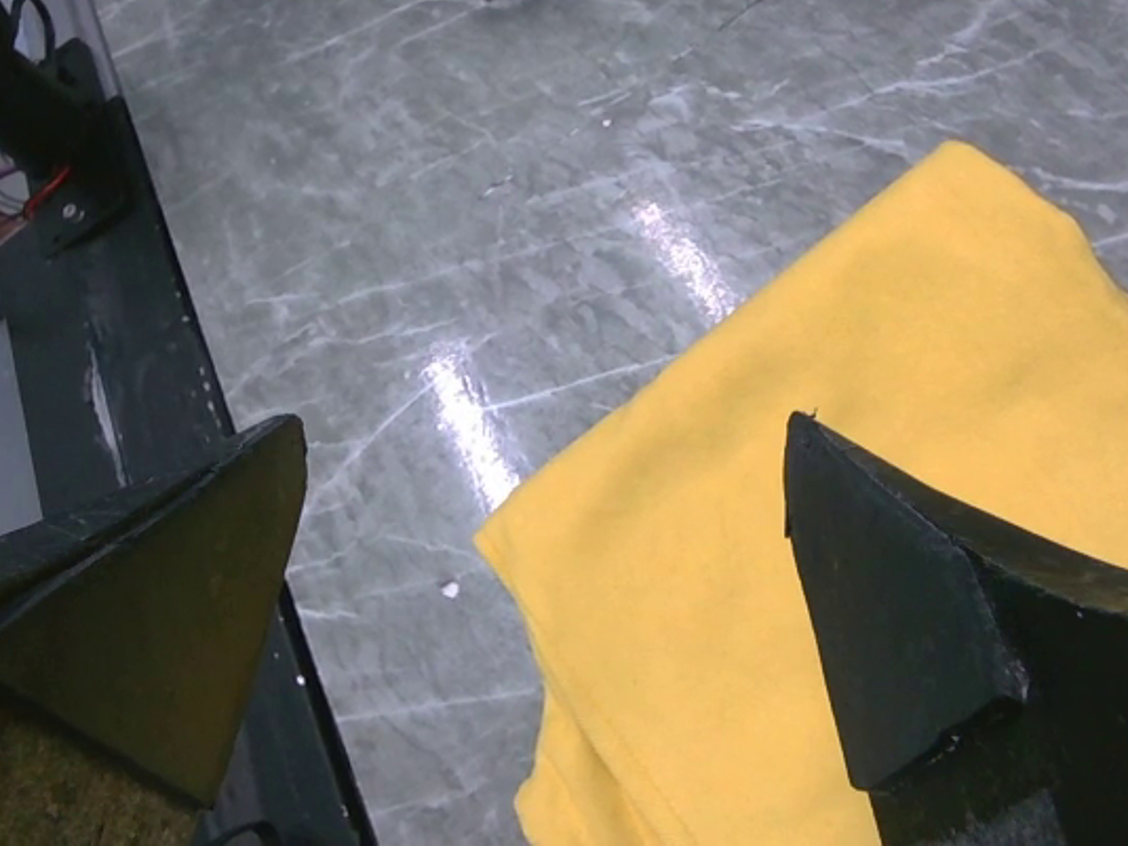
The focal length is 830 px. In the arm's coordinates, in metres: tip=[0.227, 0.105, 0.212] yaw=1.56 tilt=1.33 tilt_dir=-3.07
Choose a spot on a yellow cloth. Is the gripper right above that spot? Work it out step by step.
Yellow cloth: at (954, 330)
Going straight down, the gripper lands at: (715, 584)
Error right in the image ≈ 0.094 m
Error up in the image ≈ 0.084 m
Image right, in the arm's axes = (cos(yaw), sin(yaw)) = (cos(1.56), sin(1.56)) = (0.011, 1.000)
Image up, in the arm's axes = (-sin(yaw), cos(yaw)) = (-1.000, 0.011)
Move = error right × image right + error up × image up = 0.094 × (0.011, 1.000) + 0.084 × (-1.000, 0.011) = (-0.083, 0.095) m
Goal = tip + move = (0.227, 0.105) + (-0.083, 0.095) = (0.144, 0.200) m
Length of the move = √((-0.083)² + 0.095²) = 0.126 m
Lined up (within 0.02 m)? 0.126 ≥ 0.02, so no
